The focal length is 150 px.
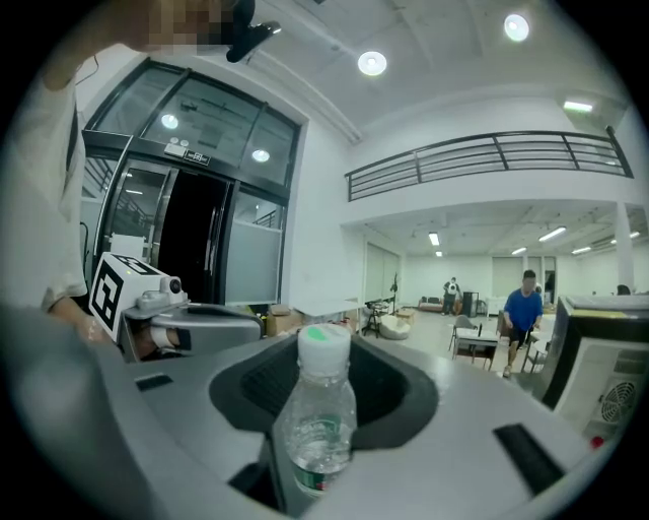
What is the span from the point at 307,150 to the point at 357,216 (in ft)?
5.47

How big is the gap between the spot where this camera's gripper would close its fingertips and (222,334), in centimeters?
9.1

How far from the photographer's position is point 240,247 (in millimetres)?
2113

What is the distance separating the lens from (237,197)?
6.945 ft

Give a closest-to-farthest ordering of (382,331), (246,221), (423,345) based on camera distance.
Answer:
(246,221) < (423,345) < (382,331)

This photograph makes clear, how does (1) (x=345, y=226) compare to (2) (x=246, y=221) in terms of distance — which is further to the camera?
(1) (x=345, y=226)

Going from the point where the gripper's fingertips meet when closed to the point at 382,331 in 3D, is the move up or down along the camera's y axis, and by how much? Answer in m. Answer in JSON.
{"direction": "down", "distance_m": 1.778}

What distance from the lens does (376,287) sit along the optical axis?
4917 millimetres

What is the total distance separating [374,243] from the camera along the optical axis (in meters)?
4.62

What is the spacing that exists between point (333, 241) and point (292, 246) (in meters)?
1.01

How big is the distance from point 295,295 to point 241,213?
5.181 feet

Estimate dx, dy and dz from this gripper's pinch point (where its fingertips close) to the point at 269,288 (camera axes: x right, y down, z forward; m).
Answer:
(-0.967, 0.413, 2.345)

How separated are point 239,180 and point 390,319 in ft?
15.37

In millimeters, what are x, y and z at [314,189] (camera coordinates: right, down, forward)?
(-236, -1373, 2754)

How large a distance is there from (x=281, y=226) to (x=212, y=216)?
1.21 meters

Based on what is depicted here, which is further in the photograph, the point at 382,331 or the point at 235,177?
the point at 382,331

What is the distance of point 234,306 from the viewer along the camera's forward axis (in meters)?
2.02

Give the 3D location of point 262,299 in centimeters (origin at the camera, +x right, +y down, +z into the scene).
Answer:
(-106.8, 62.2, 235.5)

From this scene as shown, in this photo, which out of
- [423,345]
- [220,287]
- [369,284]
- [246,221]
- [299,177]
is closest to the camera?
[220,287]

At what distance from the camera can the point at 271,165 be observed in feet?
8.04

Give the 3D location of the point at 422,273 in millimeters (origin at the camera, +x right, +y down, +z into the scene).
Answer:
(4396, 578, 6384)

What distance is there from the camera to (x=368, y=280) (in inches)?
176.69

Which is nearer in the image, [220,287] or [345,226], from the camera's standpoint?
[220,287]

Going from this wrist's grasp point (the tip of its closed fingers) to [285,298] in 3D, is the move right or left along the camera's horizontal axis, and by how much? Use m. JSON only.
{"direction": "left", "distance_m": 0.669}

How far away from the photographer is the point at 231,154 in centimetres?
188.9

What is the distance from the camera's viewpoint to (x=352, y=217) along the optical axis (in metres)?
3.07

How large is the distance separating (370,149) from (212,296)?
438.7 cm
